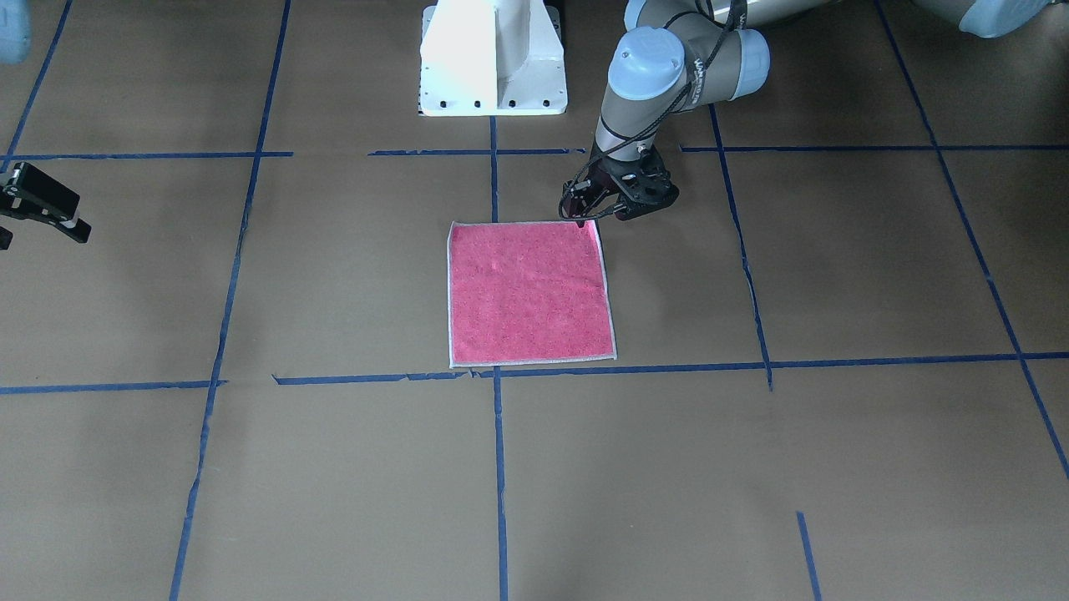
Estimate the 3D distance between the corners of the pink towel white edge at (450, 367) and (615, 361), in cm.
24.2
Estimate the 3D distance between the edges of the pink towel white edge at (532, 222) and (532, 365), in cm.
23.8
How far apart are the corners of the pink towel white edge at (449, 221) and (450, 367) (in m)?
0.242
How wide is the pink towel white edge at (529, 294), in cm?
24.9
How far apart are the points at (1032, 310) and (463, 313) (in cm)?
90.3
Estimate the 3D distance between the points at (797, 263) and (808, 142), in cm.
25.4
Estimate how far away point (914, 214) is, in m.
0.982
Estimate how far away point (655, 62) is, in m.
0.613
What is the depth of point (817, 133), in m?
1.051
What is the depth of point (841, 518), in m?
0.776
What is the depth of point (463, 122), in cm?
101.9
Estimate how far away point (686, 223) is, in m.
0.959
